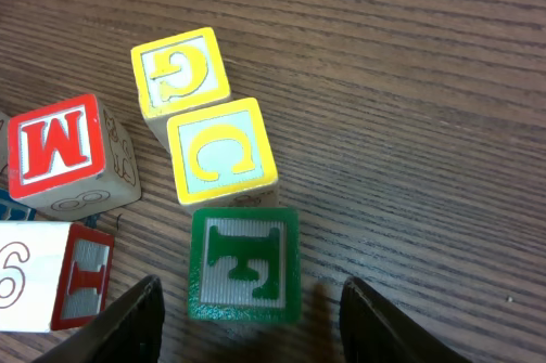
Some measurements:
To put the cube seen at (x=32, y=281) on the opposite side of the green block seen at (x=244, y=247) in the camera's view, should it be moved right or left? right
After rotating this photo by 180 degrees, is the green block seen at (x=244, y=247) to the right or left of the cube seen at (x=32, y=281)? left
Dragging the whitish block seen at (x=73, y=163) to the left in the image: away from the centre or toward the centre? away from the centre
